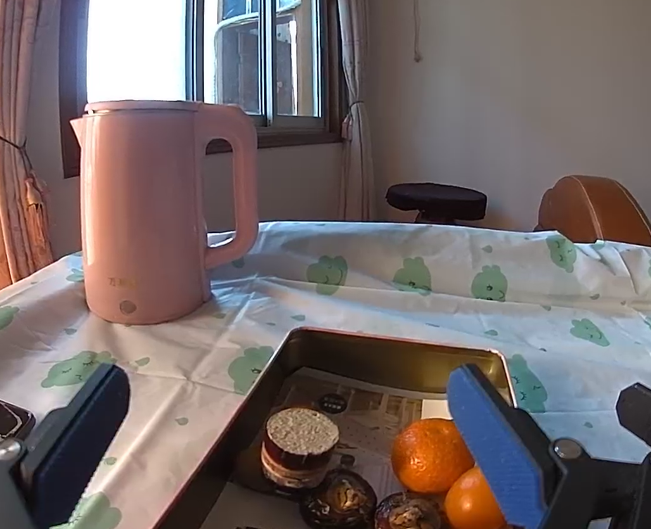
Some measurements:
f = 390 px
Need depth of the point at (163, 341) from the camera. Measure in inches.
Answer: 12.4
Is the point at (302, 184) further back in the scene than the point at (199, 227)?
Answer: Yep.
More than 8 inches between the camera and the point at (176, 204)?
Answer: Yep.
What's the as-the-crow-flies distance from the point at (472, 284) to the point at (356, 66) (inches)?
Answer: 82.2
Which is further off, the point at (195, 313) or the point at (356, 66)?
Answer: point at (356, 66)
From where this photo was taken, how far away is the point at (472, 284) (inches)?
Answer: 16.5
